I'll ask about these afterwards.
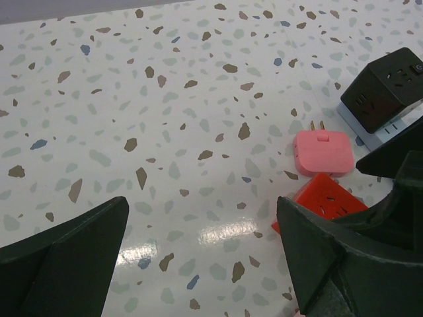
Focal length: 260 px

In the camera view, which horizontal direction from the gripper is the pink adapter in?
right
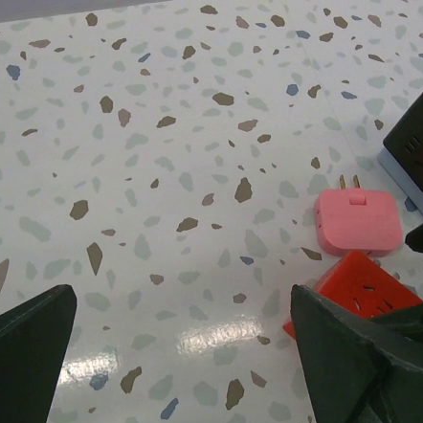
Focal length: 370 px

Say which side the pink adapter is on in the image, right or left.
right
